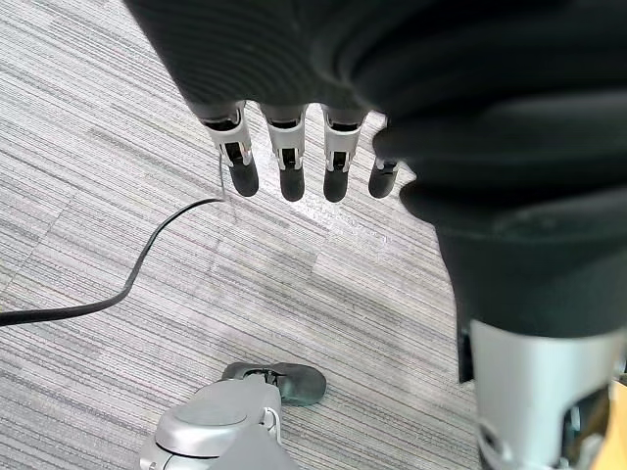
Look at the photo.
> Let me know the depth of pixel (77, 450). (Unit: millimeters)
461 mm.
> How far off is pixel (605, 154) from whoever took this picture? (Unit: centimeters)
3.9 cm.
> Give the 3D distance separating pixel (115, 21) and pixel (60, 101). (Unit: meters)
0.230 m.
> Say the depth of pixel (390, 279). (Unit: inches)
25.3 in.
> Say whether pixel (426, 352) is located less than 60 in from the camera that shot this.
Yes.
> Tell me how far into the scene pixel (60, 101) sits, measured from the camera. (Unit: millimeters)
580 mm.
